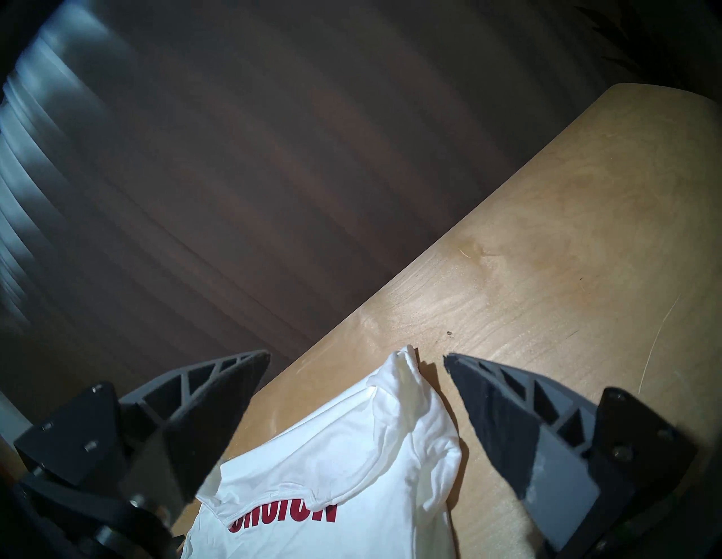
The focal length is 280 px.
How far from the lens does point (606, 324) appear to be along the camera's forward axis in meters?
0.162

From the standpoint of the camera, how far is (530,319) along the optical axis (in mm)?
216

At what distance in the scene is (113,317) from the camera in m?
1.220

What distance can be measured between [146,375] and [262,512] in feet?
5.164

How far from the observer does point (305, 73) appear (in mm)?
722

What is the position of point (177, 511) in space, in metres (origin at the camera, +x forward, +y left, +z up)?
(0.053, 0.044, -0.058)

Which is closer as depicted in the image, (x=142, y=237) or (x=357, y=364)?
(x=357, y=364)

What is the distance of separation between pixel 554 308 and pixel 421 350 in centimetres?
13.8

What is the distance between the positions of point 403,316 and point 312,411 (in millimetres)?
191

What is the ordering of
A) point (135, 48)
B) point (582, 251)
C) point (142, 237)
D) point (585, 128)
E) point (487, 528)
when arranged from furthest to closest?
point (142, 237) > point (135, 48) > point (585, 128) > point (582, 251) > point (487, 528)

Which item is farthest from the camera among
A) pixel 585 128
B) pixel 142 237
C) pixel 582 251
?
pixel 142 237

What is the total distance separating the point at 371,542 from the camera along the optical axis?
17.7 cm

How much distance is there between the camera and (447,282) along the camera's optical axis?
13.35 inches

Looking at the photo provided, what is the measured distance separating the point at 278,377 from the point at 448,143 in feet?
2.608

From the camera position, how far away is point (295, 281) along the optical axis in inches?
42.04

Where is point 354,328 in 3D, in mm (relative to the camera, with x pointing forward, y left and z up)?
(453, 4, -84)

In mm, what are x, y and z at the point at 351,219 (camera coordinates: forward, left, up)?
(934, 17, 198)

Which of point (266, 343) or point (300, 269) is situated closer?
point (300, 269)

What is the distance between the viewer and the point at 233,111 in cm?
77.6

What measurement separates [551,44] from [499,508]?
3.530 feet

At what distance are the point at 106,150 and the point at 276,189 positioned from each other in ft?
2.273

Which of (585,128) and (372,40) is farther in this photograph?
(372,40)

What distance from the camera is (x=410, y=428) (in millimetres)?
205
